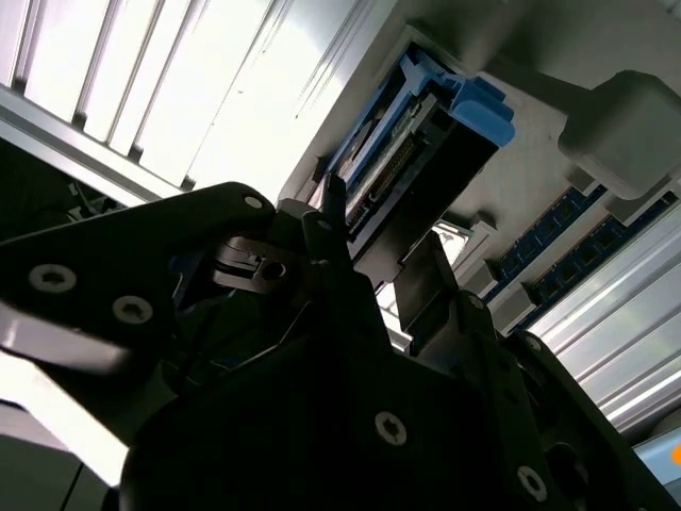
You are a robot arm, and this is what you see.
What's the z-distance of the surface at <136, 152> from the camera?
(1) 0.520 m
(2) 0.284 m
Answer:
2
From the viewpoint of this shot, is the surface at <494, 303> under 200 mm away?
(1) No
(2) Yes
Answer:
1
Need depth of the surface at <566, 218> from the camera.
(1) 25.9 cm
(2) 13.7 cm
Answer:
1
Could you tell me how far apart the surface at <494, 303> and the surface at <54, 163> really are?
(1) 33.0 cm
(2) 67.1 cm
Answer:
1
